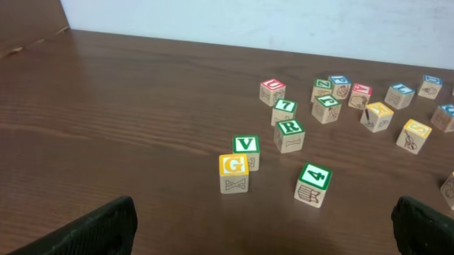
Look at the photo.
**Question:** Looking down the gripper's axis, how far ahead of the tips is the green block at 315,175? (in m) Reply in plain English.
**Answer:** The green block at 315,175 lies ahead of the gripper tips, along the gripper axis, by 0.150 metres.

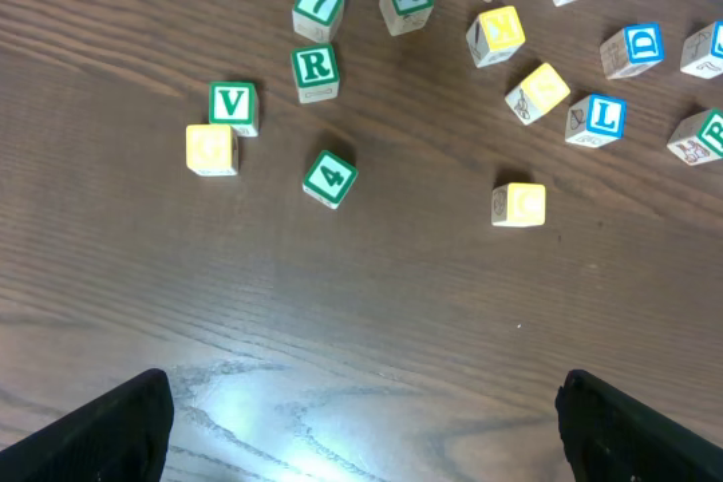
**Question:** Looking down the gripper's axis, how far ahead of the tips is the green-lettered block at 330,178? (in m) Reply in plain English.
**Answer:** The green-lettered block at 330,178 lies ahead of the gripper tips, along the gripper axis, by 0.225 metres.

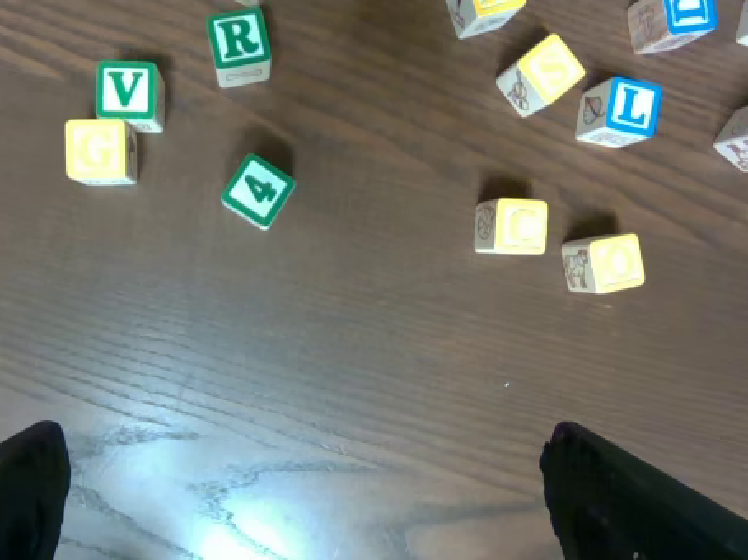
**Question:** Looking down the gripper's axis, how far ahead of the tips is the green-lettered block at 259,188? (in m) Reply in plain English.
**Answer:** The green-lettered block at 259,188 lies ahead of the gripper tips, along the gripper axis, by 0.200 metres.

